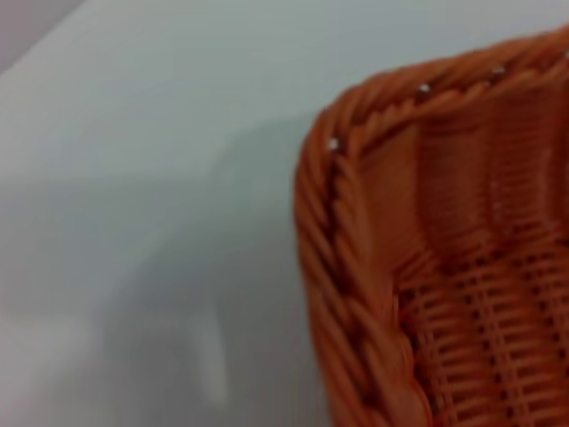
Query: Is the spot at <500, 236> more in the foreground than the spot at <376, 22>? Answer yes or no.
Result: yes
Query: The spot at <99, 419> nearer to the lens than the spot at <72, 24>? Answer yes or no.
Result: yes
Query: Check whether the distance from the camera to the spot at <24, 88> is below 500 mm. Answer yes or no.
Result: yes
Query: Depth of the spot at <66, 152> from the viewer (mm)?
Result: about 295 mm
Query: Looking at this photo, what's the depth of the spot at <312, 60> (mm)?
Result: about 311 mm
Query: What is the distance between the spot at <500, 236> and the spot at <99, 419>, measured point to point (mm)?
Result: about 164 mm
